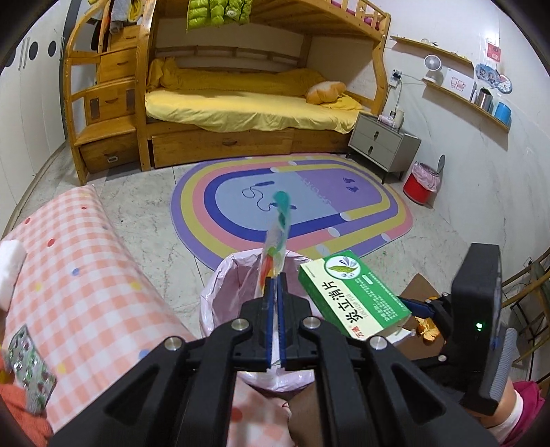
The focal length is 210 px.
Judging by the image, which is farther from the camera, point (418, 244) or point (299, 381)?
point (418, 244)

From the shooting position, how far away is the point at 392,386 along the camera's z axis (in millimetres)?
44

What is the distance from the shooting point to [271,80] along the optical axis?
1.909 meters

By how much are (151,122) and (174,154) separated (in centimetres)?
24.5

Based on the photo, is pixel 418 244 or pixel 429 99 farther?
pixel 429 99

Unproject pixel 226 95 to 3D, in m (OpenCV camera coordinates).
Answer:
(-0.346, -0.988, 1.266)

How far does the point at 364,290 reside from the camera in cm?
22.0

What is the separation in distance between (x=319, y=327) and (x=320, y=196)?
1.099m

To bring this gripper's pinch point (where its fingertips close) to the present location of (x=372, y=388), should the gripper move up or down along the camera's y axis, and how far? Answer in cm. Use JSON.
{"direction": "down", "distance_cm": 1.8}

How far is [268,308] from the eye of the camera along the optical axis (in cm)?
9.2

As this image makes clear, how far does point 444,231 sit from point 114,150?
228.7 cm

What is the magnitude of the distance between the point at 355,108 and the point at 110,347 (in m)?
2.161

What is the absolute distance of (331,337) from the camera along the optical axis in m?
0.069

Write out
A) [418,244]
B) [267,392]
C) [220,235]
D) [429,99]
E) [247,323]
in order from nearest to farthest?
[247,323] → [267,392] → [220,235] → [418,244] → [429,99]

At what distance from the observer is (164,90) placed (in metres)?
1.231

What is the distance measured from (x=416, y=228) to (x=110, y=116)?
2.114 metres

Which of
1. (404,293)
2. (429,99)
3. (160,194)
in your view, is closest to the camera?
(404,293)

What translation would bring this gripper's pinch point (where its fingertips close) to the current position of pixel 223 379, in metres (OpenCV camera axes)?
(-0.015, 0.009, -0.079)

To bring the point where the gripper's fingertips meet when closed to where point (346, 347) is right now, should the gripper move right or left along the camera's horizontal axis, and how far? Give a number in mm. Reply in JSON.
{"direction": "right", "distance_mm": 26}

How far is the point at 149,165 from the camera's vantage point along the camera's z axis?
1.031m

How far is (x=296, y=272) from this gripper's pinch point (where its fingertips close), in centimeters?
32.2

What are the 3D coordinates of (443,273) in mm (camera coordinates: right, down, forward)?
(935, 227, 883)

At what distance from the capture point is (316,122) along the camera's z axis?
1342mm

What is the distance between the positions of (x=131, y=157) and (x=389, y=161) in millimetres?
1755

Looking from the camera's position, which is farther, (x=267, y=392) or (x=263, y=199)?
(x=263, y=199)

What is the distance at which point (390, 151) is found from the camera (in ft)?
4.261

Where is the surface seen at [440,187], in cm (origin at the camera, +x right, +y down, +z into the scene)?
(134.2, -36.5, 129.1)
